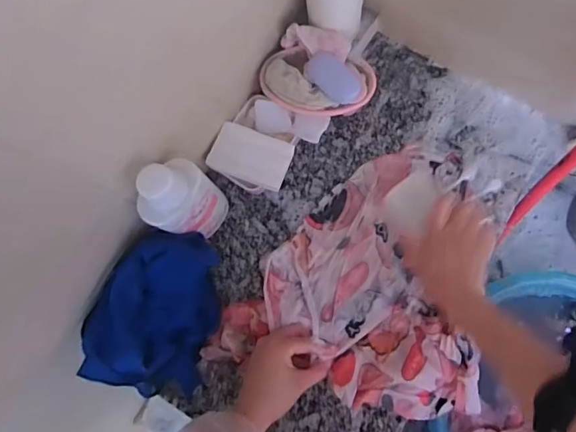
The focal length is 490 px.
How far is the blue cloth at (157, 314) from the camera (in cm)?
59.9
